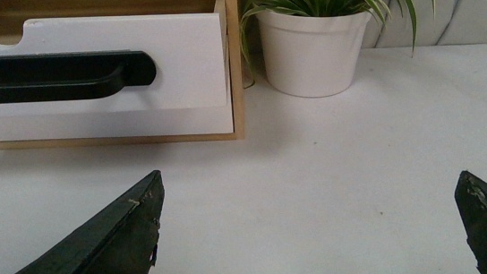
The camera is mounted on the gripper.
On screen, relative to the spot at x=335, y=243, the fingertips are higher.
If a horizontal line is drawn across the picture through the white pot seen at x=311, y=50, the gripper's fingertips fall below it.
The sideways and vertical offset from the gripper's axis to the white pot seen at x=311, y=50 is 4.1 centimeters right and 11.4 centimeters down.
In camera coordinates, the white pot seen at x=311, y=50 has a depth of 47.9 centimeters.
